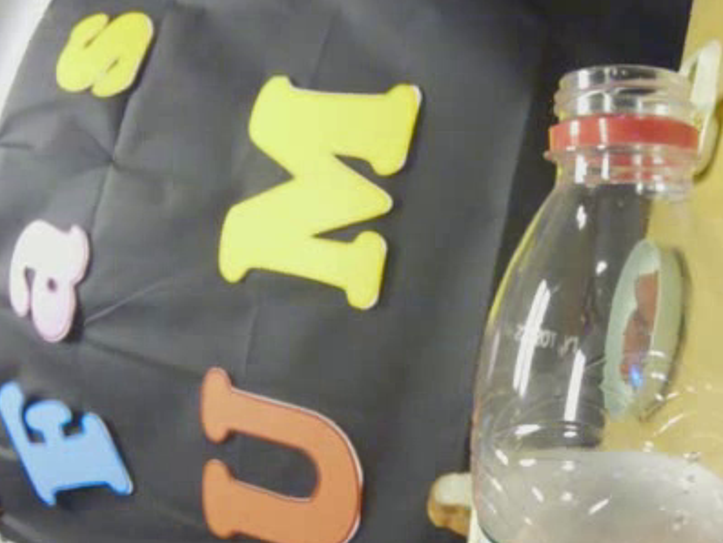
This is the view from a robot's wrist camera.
Prompt: The surface at (587,430) from the surface at (332,285), distance in m?
Response: approx. 0.776 m

Prompt: Tell me if the surface at (241,214) is farther away than the surface at (621,245).
Response: yes

Prompt: Along the viewing direction, how far away is the bottle at (609,438) in m?
Response: approx. 0.086 m

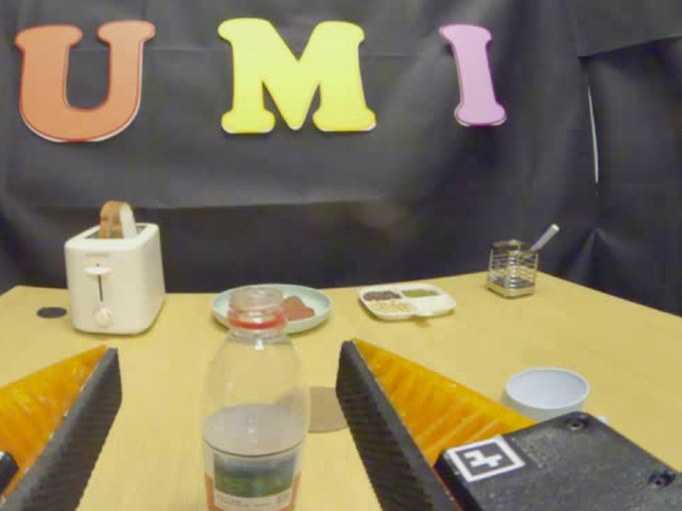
Prompt: The smooth plastic-looking toaster at (115,278) from the small round brown coaster at (327,409), distance in m?
Response: approx. 0.353 m

Prompt: Tell me if the smooth plastic-looking toaster at (115,278) is farther away than the surface at (172,285).
Response: no

Prompt: Along the viewing direction, how far away is the surface at (138,463) in m?
Response: approx. 0.335 m

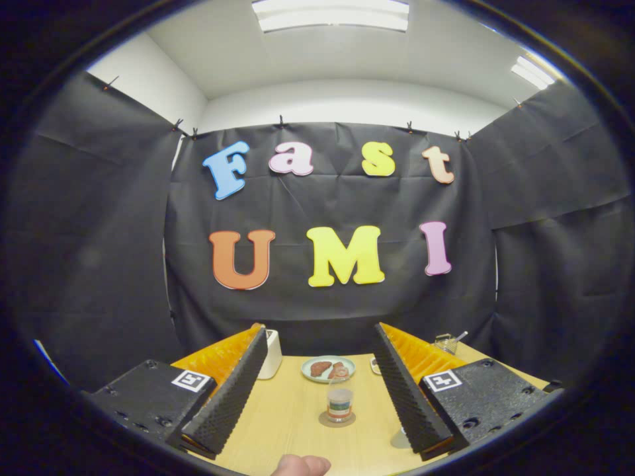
Prompt: The surface at (266,161) from the pale green plate at (323,376), distance in m?
Response: approx. 1.140 m

Prompt: Tell me if the surface at (459,363) is farther away than the pale green plate at (323,376).
Response: no

Prompt: Along the viewing direction, how far away is the surface at (452,125) in m?
Response: approx. 1.306 m

